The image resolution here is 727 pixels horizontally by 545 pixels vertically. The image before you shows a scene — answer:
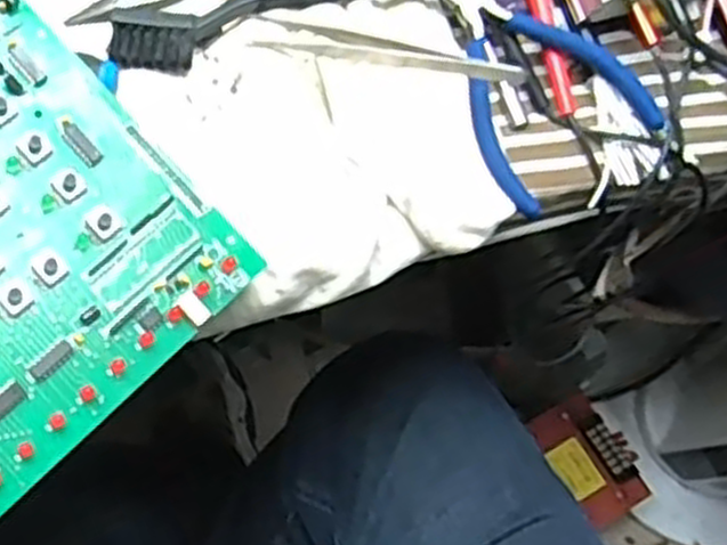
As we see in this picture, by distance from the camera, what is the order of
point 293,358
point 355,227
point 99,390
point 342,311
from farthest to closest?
point 293,358 > point 342,311 > point 355,227 > point 99,390

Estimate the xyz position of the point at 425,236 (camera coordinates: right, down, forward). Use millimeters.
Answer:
(25, -16, 417)

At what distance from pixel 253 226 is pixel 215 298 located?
0.046m

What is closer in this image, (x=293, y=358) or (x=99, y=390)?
(x=99, y=390)

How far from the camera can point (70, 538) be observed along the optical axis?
0.591 m

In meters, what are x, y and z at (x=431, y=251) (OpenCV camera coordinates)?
(0.029, -0.009, 0.424)

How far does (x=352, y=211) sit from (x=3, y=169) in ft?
0.505

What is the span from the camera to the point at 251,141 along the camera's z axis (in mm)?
411

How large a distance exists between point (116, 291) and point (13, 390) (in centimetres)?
5.9

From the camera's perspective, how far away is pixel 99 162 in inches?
14.43

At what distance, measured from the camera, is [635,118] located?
0.455 m

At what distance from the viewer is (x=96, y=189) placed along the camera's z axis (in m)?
0.364

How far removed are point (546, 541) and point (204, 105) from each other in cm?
32.6

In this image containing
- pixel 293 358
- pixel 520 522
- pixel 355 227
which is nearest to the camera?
pixel 355 227

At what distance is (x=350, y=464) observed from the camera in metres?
0.620

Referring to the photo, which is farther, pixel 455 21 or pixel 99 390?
pixel 455 21

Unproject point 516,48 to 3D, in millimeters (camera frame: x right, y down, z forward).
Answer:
(69, -106, 451)

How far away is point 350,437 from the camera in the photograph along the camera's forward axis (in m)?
0.619

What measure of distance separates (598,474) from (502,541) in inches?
18.51

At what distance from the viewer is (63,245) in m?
0.354

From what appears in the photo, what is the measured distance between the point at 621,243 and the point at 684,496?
2.097 feet

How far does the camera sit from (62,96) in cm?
36.6

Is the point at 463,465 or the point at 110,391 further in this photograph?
the point at 463,465
